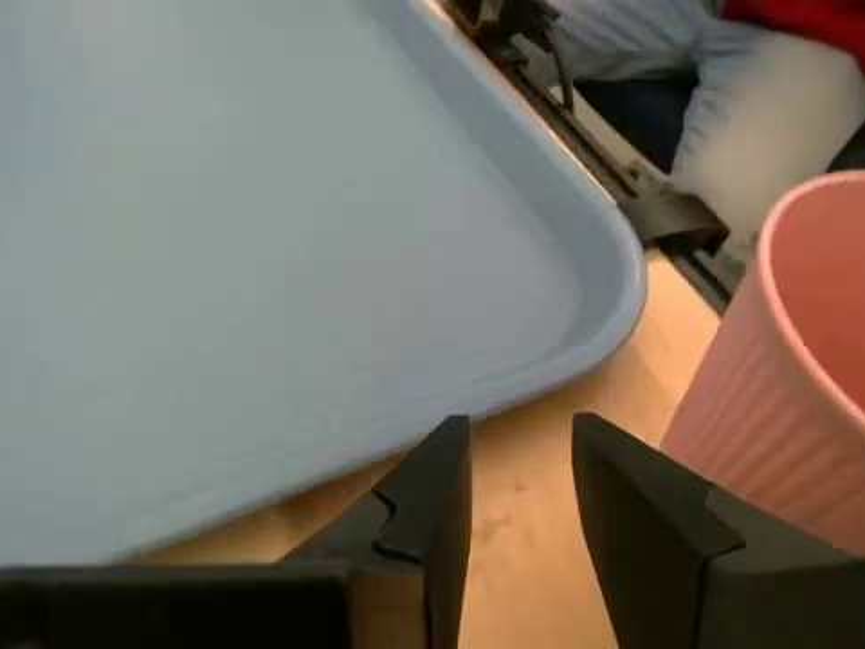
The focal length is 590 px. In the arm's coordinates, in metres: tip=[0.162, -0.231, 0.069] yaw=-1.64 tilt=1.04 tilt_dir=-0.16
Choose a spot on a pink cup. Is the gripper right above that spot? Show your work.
Pink cup: pixel (855, 363)
Going straight down, the gripper lands at: (453, 565)
Gap right in the picture: about 0.094 m
Gap up in the picture: about 0.034 m
Picture right, in the arm's axes = (cos(yaw), sin(yaw)) = (cos(-1.64), sin(-1.64)) = (-0.069, -0.998)
Picture up, in the arm's axes = (-sin(yaw), cos(yaw)) = (0.998, -0.069)
Move = gap right * picture right + gap up * picture up = 0.094 * (-0.069, -0.998) + 0.034 * (0.998, -0.069) = (0.027, -0.096) m
New position = tip + move = (0.162, -0.231) + (0.027, -0.096) = (0.189, -0.327) m
Distance to move = sqrt(0.027^2 + (-0.096)^2) = 0.100 m
Lined up (within 0.02 m)? 0.100 >= 0.02, so no
